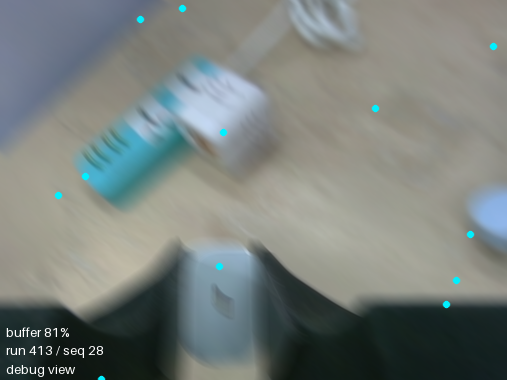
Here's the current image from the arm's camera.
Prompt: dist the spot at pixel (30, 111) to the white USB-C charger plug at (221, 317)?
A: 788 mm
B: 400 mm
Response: B

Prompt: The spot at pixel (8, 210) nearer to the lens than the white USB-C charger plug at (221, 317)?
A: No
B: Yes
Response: A

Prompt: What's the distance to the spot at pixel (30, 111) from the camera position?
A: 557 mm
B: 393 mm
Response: B

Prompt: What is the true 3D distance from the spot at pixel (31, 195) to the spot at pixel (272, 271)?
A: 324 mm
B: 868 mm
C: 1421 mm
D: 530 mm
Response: A

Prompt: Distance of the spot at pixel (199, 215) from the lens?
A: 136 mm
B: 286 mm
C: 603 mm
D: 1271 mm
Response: B

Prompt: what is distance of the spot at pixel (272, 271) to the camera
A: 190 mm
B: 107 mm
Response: B

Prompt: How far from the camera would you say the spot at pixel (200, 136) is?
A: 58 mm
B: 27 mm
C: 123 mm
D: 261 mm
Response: D

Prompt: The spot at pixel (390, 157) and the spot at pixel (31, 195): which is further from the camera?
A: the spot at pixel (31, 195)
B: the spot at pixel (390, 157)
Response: A

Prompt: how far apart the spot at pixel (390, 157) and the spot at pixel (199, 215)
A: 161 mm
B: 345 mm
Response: A

